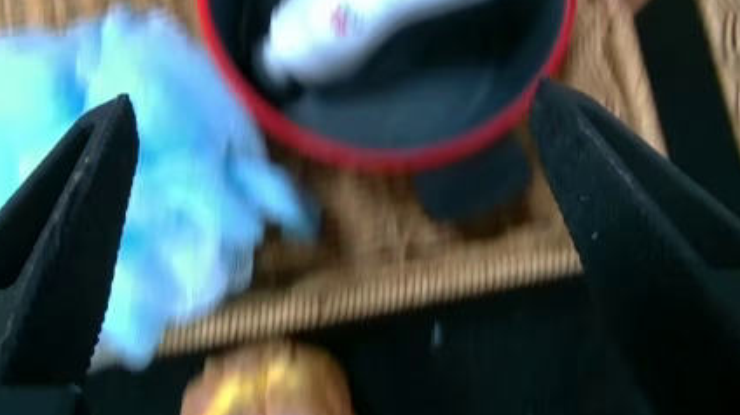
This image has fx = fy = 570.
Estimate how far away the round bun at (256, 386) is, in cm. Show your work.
Real span ≈ 7.2 cm
Edges: (186, 388), (345, 385)
Span in pixels = sqrt((345 - 186)^2 + (388 - 385)^2) = 159 px
Distance = focal length * real span / span in pixels = 570 * 7.2 / 159 = 25.8 cm
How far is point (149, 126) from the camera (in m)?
0.195
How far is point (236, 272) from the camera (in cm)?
20.4
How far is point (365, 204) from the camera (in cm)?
27.6
